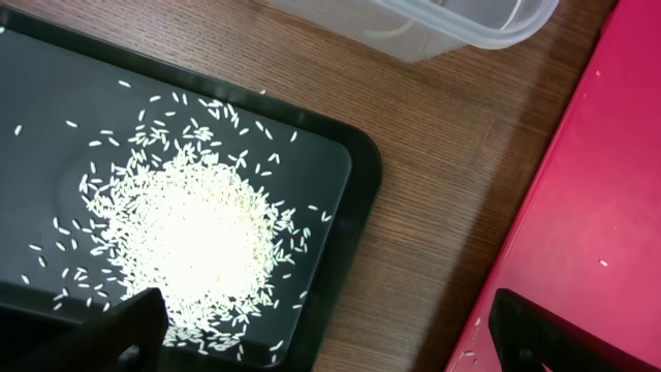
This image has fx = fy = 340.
In image space, the end effector points at the black tray at column 62, row 84 after moving up.
For the fingers to line up with the black tray at column 62, row 84, the hand should shift 15 cm to the left.
To center on the rice at column 196, row 238, the arm must translate left.
